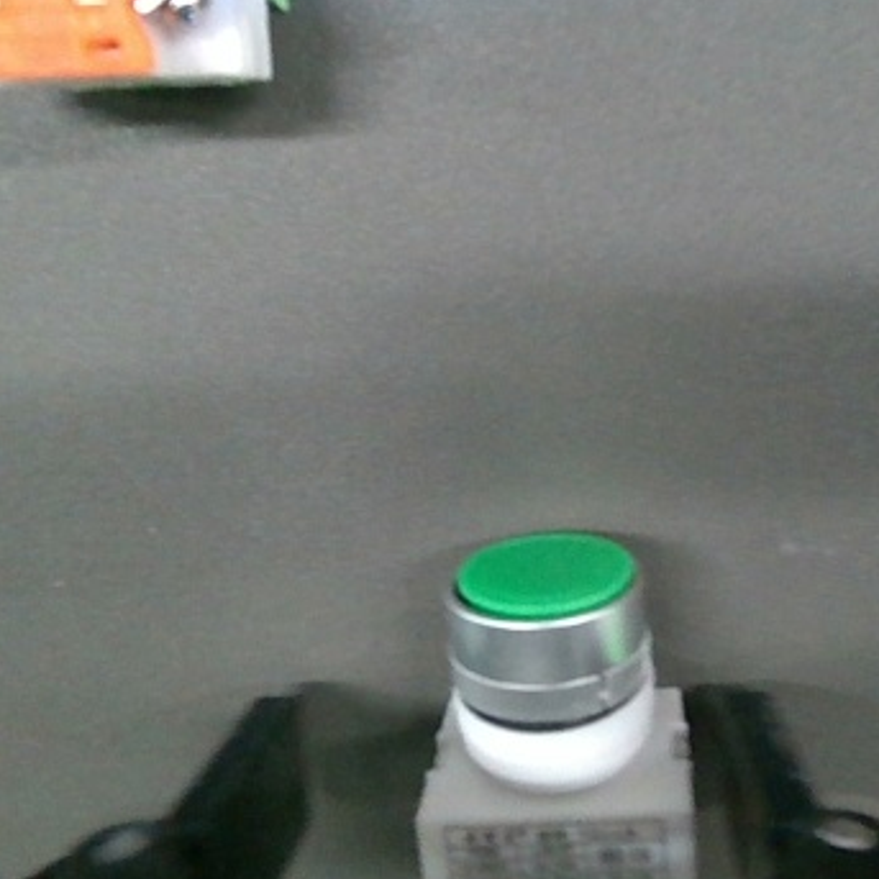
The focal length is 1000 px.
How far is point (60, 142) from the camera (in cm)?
13.6
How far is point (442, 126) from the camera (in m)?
0.134
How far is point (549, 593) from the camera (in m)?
0.133
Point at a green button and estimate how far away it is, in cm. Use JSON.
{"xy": [552, 575], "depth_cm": 13.7}
